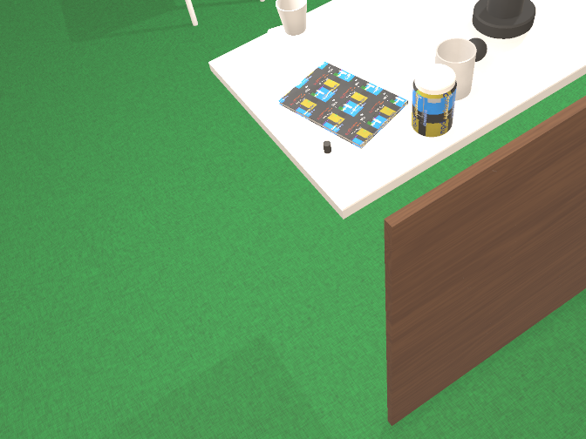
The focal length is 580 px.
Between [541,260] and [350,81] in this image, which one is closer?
[350,81]

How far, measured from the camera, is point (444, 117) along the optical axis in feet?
3.69

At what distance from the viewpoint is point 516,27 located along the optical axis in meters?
1.29

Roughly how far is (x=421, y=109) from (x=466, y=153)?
4.044 ft

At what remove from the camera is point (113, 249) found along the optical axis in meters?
2.23

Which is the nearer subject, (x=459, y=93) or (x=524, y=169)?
(x=524, y=169)

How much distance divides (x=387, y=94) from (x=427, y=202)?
1.376 ft

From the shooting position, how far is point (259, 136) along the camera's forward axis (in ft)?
8.15

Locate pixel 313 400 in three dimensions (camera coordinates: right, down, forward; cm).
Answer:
(6.3, 55.6, 178.1)

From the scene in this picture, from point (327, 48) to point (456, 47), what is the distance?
12.49 inches

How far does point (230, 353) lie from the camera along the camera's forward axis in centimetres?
191.1

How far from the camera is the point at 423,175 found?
2.24 metres

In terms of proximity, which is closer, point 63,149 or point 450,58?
point 450,58

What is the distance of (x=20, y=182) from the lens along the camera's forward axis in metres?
2.52

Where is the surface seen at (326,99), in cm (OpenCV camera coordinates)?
(7.3, -26.1, 126.5)

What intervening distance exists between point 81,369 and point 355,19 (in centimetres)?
142.0

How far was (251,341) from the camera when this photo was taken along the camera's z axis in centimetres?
192.5
